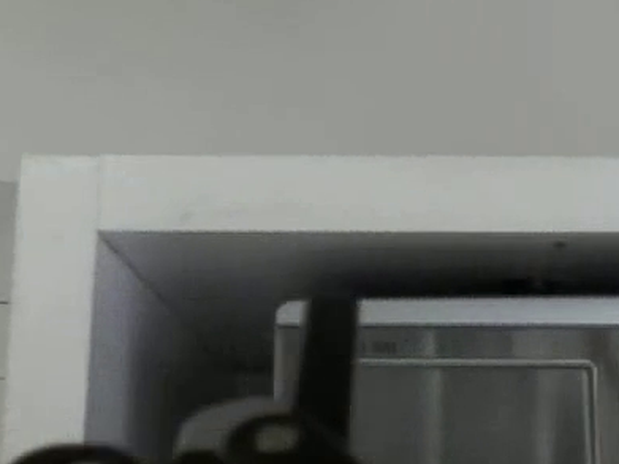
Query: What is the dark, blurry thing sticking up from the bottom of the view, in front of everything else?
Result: Part of the gripper
Query: How far from the camera would you say the point at [125, 268] is? Use a full sentence.
Result: Along the camera's viewing axis, the point at [125, 268] is 31.8 cm out.
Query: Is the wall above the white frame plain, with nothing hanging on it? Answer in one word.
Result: Yes
Query: Which is nearer to the camera, would you say: the point at [141, 433] or the spot at [496, 422]? Use a full sentence.
Result: For the point at [141, 433] versus the spot at [496, 422], closer to the camera is the spot at [496, 422].
Query: What's the distance to the point at [276, 284] from the camera position? Use a full sentence.
Result: Seen from the camera, the point at [276, 284] lies at a depth of 34.1 cm.
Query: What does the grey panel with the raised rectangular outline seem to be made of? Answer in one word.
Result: Metal
